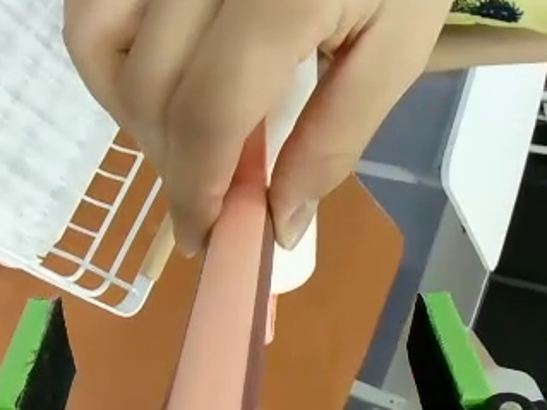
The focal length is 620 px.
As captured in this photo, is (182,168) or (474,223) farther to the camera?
(474,223)

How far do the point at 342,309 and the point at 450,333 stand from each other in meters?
0.852

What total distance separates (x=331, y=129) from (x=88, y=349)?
1.472 feet

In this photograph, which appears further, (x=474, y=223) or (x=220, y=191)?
(x=474, y=223)

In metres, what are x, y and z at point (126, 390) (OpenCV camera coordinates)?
(-0.147, 0.191, 0.605)

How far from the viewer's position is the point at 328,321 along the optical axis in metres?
0.934

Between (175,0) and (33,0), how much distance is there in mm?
331

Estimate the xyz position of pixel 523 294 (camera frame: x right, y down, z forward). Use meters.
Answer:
(2.066, 0.767, 4.846)

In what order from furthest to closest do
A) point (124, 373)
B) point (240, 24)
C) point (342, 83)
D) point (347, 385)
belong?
1. point (347, 385)
2. point (124, 373)
3. point (342, 83)
4. point (240, 24)

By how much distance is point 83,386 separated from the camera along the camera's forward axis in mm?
554

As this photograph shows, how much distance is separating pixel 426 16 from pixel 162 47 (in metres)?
0.076

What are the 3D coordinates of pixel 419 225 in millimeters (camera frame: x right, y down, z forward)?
(894, 135, 3753)

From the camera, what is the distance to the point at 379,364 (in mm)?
3650

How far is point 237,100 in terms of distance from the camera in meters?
0.154

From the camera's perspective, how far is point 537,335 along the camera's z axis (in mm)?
4641

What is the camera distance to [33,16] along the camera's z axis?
435 millimetres

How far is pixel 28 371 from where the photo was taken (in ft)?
0.341

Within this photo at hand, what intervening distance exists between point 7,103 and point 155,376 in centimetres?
33.7

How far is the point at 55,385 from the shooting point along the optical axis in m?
0.118

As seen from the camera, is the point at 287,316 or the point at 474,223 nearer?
the point at 287,316

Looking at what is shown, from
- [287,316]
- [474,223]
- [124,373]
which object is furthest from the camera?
[474,223]

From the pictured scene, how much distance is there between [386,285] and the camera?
3.587ft

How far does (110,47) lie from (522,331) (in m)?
5.124
